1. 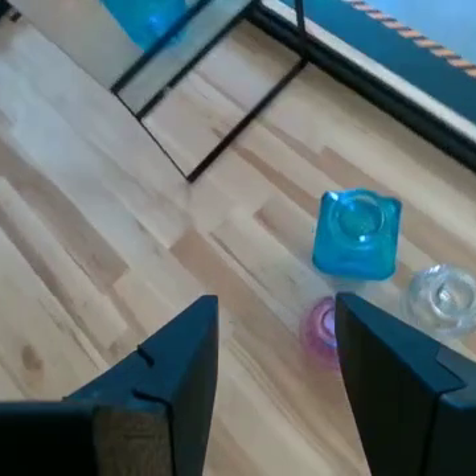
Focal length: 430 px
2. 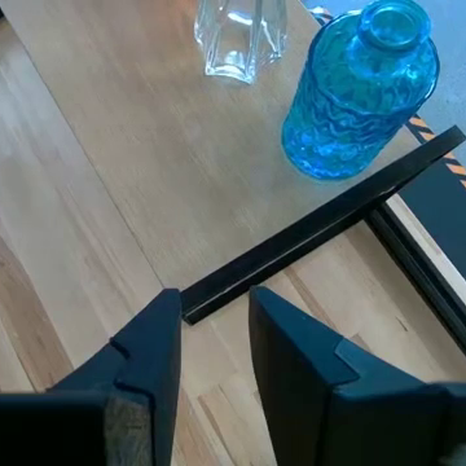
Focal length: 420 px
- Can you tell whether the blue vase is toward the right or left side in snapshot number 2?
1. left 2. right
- 2
